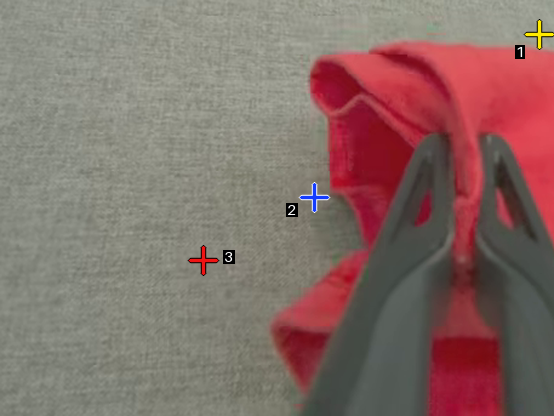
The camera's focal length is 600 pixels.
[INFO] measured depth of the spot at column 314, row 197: 193 millimeters.
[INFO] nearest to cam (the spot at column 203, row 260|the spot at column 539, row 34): The spot at column 203, row 260.
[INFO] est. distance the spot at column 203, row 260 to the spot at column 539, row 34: 172 millimeters.
